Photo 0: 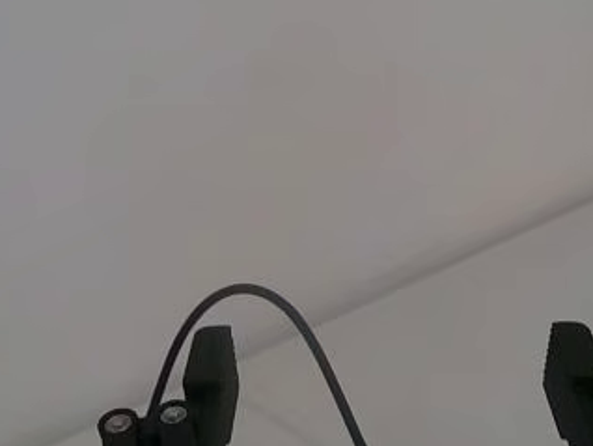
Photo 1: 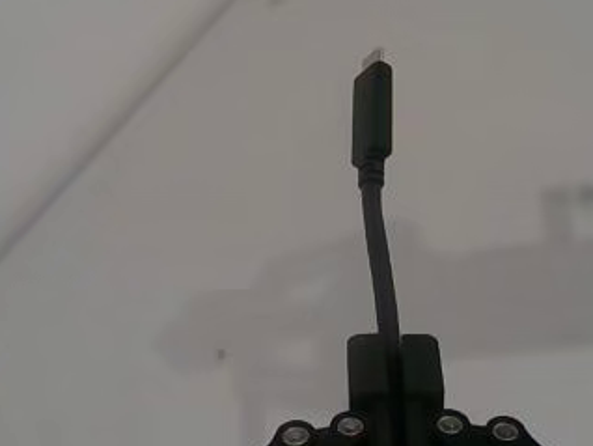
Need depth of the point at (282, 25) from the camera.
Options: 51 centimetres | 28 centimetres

51 centimetres

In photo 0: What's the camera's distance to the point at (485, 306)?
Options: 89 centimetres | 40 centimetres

40 centimetres

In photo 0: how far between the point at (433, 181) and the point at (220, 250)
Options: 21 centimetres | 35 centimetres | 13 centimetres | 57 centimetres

13 centimetres

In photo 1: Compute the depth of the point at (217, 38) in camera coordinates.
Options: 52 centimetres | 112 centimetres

52 centimetres

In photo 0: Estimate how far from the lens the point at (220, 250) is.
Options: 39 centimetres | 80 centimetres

39 centimetres

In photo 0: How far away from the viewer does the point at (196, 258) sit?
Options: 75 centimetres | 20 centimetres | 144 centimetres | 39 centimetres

39 centimetres

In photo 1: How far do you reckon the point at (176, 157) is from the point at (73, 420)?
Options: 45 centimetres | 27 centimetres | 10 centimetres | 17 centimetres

17 centimetres

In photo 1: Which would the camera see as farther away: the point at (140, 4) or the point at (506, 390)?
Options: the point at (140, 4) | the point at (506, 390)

the point at (140, 4)

